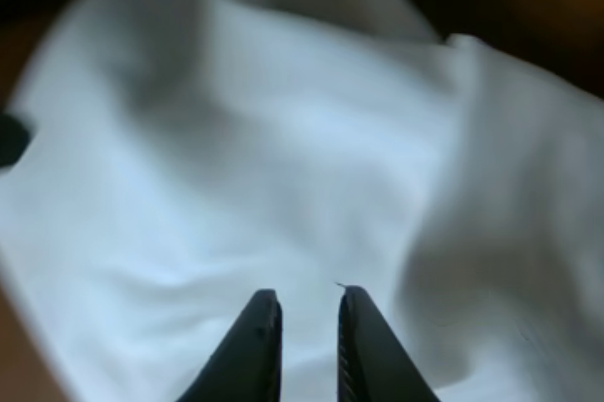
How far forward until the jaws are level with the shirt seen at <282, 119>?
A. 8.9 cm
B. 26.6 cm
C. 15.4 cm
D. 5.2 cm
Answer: A
